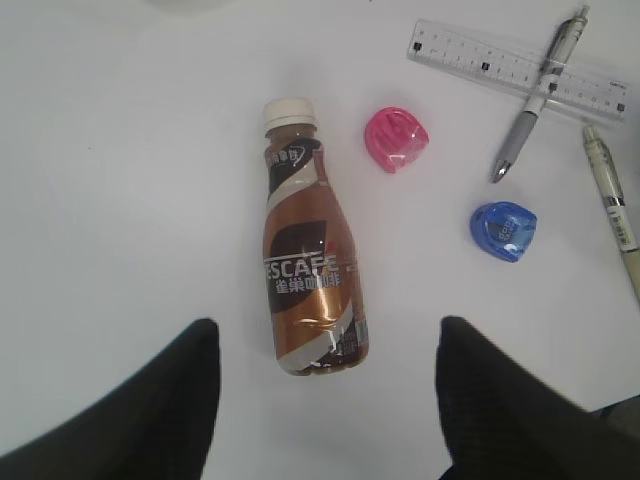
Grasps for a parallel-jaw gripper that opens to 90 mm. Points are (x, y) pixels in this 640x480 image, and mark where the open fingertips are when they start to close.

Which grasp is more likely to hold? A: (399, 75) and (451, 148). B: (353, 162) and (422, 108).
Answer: B

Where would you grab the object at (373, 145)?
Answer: [[363, 104], [419, 174]]

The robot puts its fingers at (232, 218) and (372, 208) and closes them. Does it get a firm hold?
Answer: Yes

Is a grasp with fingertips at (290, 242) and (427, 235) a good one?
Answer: No

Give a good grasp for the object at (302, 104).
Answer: [[245, 240], [364, 224]]

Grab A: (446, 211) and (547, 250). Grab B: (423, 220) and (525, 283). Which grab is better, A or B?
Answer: A

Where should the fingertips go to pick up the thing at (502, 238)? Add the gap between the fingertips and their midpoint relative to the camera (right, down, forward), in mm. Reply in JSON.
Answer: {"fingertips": [[494, 187], [502, 278]], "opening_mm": 64, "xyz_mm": [125, 6, 348]}

